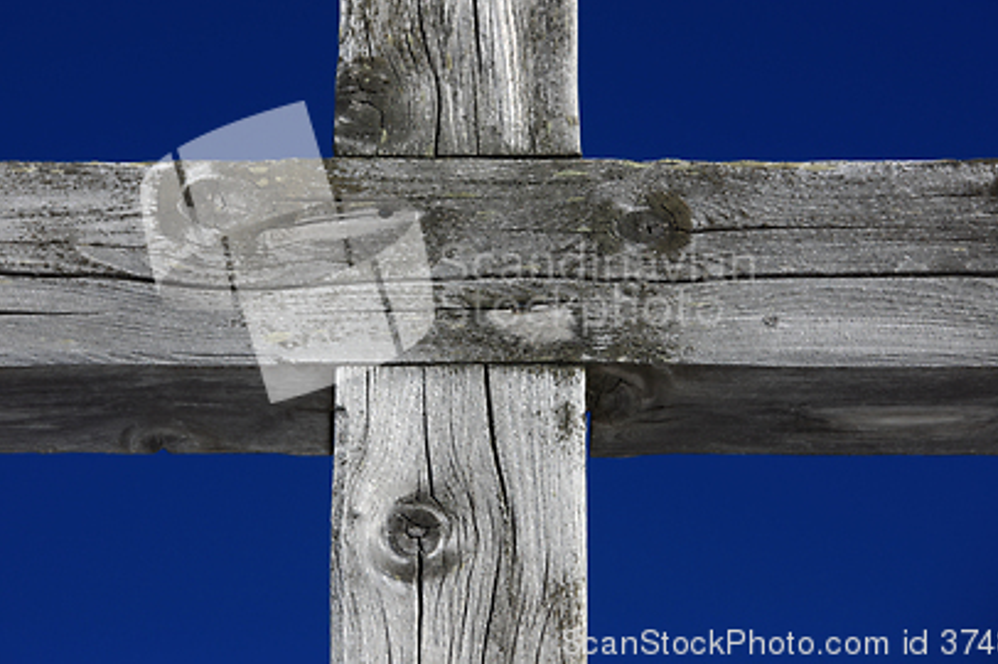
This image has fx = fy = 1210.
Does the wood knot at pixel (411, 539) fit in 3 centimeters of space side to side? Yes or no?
no

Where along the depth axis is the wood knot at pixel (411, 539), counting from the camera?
74 centimeters

